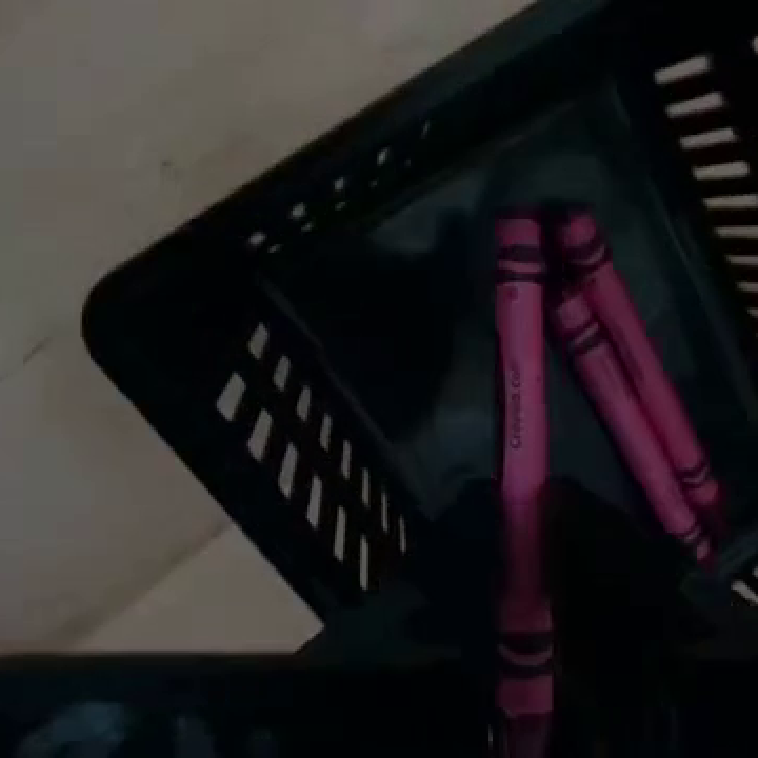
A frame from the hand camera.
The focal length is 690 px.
### In a selfie-style mirrored version of this photo, is the black basket at <725, 118> on the right side?
No

### Moving the black basket at <725, 118> away from the photo's centre by pulling: which side is the puller on, right or left?
Right

